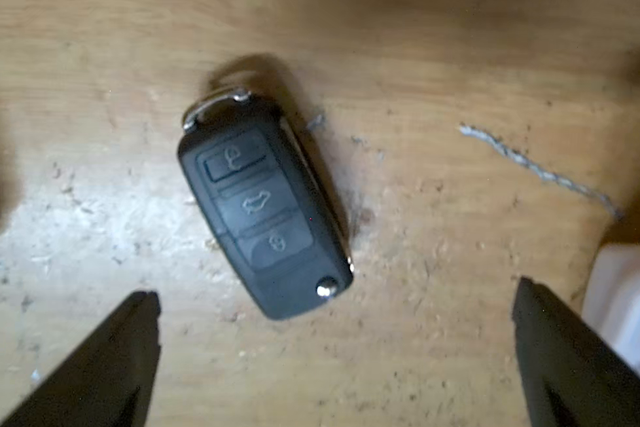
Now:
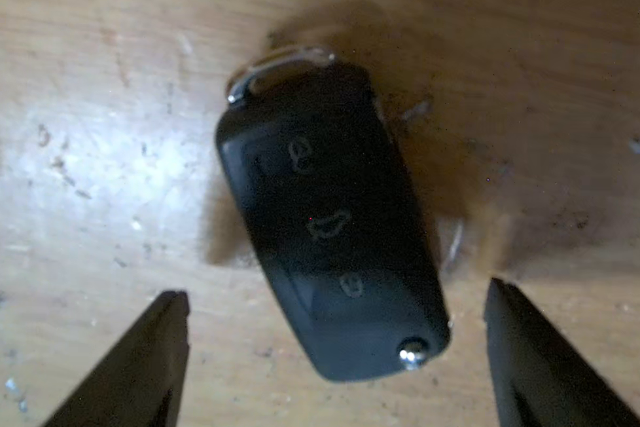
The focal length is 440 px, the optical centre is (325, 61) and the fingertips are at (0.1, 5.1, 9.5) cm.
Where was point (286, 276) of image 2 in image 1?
[233, 243]
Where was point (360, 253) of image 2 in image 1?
[280, 219]
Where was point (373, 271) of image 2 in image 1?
[291, 231]
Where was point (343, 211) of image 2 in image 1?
[265, 191]
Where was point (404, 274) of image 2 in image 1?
[312, 231]
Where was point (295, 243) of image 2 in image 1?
[237, 219]
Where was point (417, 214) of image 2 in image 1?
[322, 191]
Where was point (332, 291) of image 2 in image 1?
[264, 249]
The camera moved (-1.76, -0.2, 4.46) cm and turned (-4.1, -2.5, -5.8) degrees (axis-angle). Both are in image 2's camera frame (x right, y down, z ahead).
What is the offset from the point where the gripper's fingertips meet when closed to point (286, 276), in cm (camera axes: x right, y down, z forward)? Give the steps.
Same point in image 1: (233, 243)
Lens distortion: small
Without the rotation = (233, 243) rotated by (4.1, 2.5, 5.8) degrees = (239, 197)
Parallax in y = 197 - 276 = -79 px
Pixels from centre = 197 - 61 = 136 px
Depth = (focal length × move down - pixels from centre × move ahead) / parallax = (440 × (-0.2) - 136 × 4.46) / (-79) = (-88 - 606.56) / (-79) = -694.56 / (-79) = 8.8 cm
Right of the camera ≈ -0.8 cm
Down from the camera ≈ 4.0 cm
Offset = (right, down, depth) - fingertips = (-0.8, 4.0, 8.8) - (0.1, 5.1, 9.5) = (-0.9, -1.1, -0.7) cm
If I closed now, would that point be between the fingertips? maybe
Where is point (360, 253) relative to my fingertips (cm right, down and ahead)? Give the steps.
Same point in image 1: (280, 219)
Lens distortion: small
Without the rotation = (280, 219) rotated by (4.1, 2.5, 5.8) degrees = (286, 180)
Parallax in x = 286 - 360 = -74 px
Pixels from centre = 286 - 325 = -39 px
Depth = (focal length × move right - pixels from centre × move ahead) / parallax = (440 × (-1.76) - (-39) × 4.46) / (-74) = (-774.4 - (-173.94)) / (-74) = -600.46 / (-74) = 8.1 cm
Right of the camera ≈ 0.6 cm
Down from the camera ≈ 3.3 cm
Offset = (right, down, depth) - fingertips = (0.6, 3.3, 8.1) - (0.1, 5.1, 9.5) = (0.5, -1.8, -1.4) cm
If I closed now, would that point be between the fingertips? no
